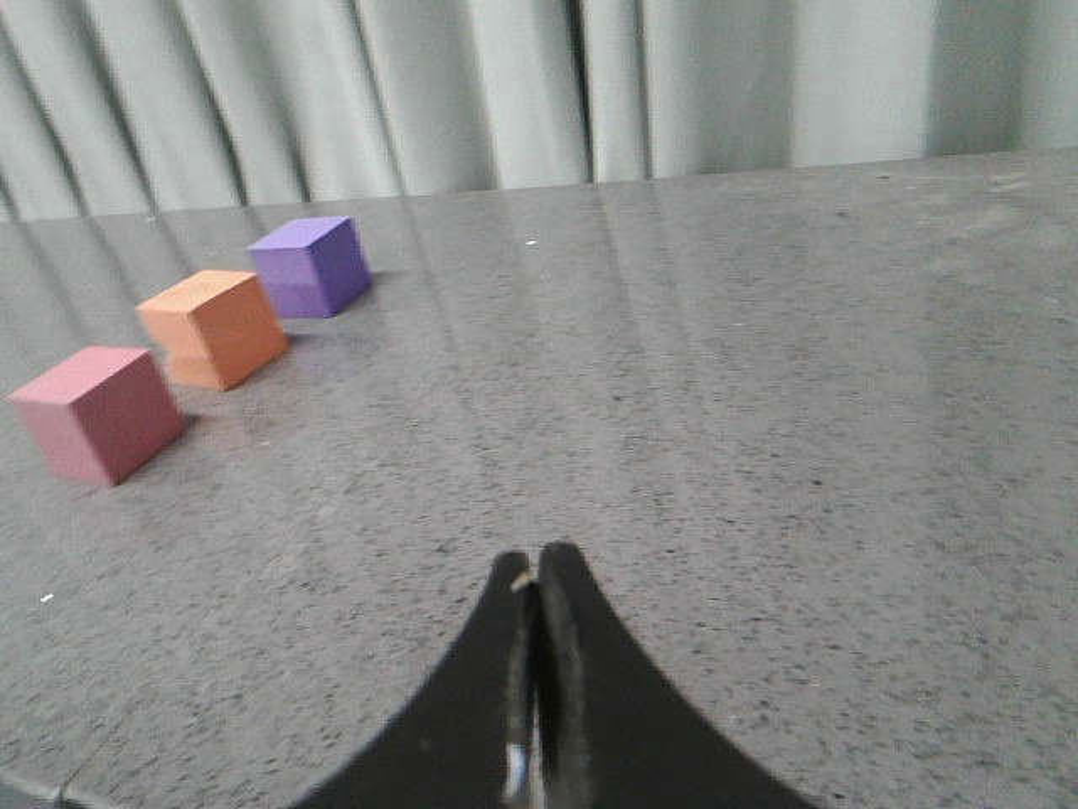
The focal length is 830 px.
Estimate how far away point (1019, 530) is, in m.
0.32
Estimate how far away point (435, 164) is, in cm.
85.5
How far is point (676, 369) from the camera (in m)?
0.47
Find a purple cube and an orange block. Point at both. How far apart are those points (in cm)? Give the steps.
Purple cube: at (309, 262), depth ~ 62.0 cm
Orange block: at (214, 324), depth ~ 55.3 cm
Offset in the image plane ~ 6.8 cm
Depth offset = 62.0 - 55.3 = 6.7 cm
Total distance = sqrt(offset in the image plane**2 + depth offset**2) = sqrt(6.8**2 + 6.7**2) = 9.5 cm
